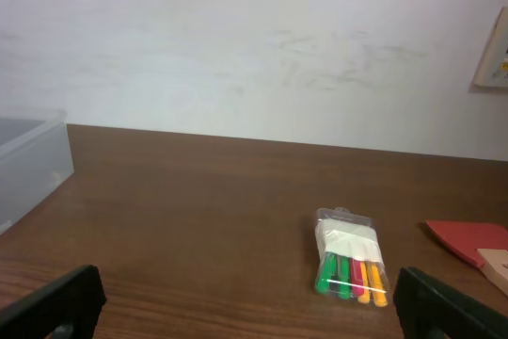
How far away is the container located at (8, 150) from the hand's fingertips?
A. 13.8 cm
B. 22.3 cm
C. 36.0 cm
C

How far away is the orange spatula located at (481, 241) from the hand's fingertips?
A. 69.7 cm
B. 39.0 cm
B

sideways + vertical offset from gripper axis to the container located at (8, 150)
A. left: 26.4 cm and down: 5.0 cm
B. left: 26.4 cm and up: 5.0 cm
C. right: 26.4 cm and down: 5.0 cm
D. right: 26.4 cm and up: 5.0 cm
A

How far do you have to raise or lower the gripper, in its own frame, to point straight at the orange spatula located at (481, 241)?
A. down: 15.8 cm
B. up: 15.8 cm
A

